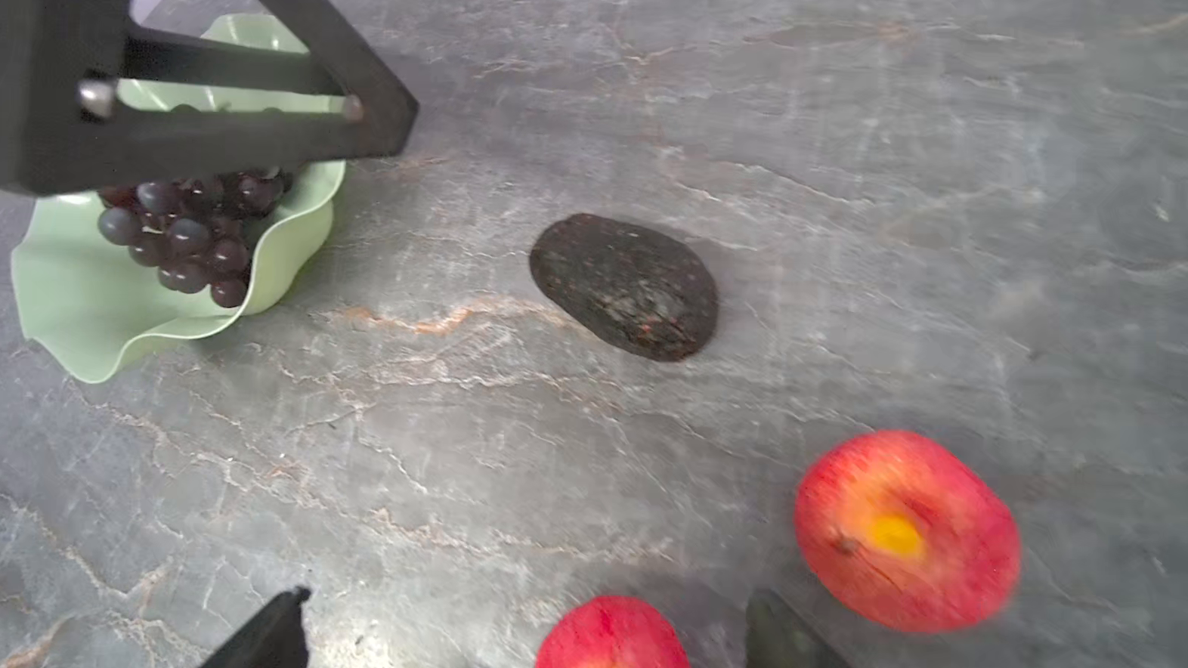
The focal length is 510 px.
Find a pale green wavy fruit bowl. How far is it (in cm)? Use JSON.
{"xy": [94, 304], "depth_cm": 30.0}
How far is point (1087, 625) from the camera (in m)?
0.159
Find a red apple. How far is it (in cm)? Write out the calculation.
Pixel: (905, 528)
Endpoints: (842, 601), (971, 472)
Size in the image = √((971 - 842)² + (601 - 472)²) = 182 px
Physical size ≈ 5.0 cm
Depth = focal length × physical size / size in the image = 510 × 5.0 / 182 = 14.0 cm
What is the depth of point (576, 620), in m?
0.168
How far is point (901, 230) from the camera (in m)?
0.222
